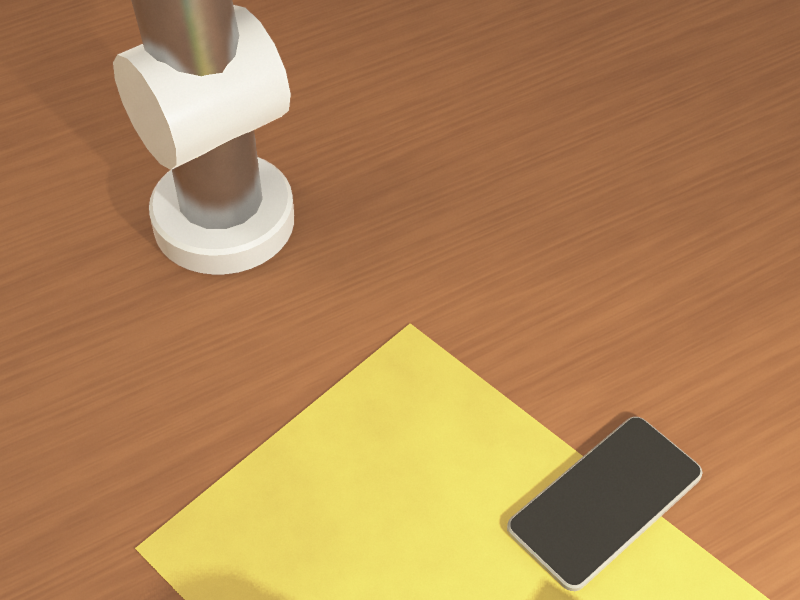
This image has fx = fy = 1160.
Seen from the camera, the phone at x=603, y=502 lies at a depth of 92.3cm.
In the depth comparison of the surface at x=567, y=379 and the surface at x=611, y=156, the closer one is the surface at x=567, y=379.
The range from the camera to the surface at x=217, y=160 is 100.2cm.
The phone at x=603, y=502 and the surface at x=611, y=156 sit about 40.7cm from each other.
